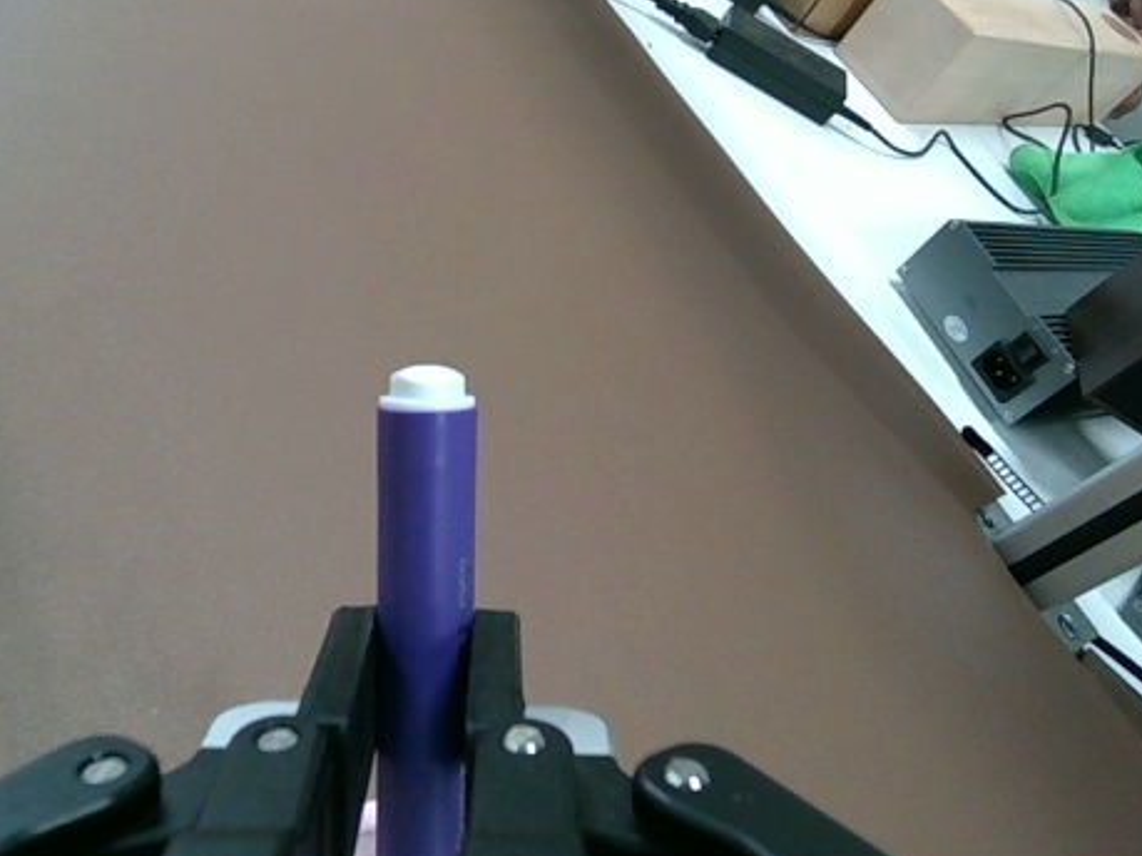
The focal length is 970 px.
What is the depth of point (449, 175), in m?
0.480
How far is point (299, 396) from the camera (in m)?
0.358
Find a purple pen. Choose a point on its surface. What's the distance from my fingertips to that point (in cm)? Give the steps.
Where the fingertips would meet: pixel (422, 671), depth: about 16.4 cm
Purple pen: pixel (429, 409), depth: about 14.3 cm
Ahead = object depth - fingertip depth = 14.3 - 16.4 = -2.1 cm
Right of the fingertips: about 0.2 cm
Down from the fingertips: about -4.7 cm
Distance = sqrt(ahead^2 + right^2 + down^2) = sqrt((-2.1)^2 + 0.2^2 + (-4.7)^2) = 5.2 cm
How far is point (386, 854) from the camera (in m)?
0.151
